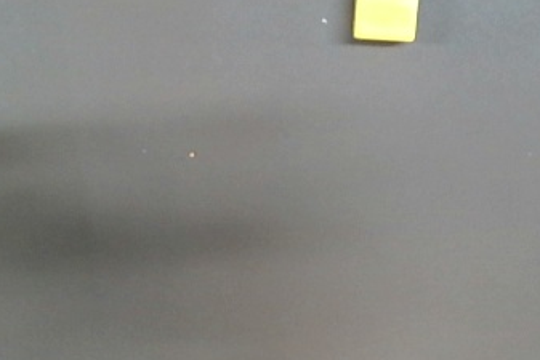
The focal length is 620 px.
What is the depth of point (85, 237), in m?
0.604
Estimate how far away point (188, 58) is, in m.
0.555
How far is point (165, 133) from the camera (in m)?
0.574
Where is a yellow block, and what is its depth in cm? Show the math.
Pixel: (386, 0)
Endpoints: (354, 6), (417, 11)
Span in the image = sqrt((417 - 354)^2 + (11 - 6)^2) = 63 px
Actual span ≈ 5.1 cm
Distance = focal length * actual span / span in the image = 620 * 5.1 / 63 = 50.2 cm
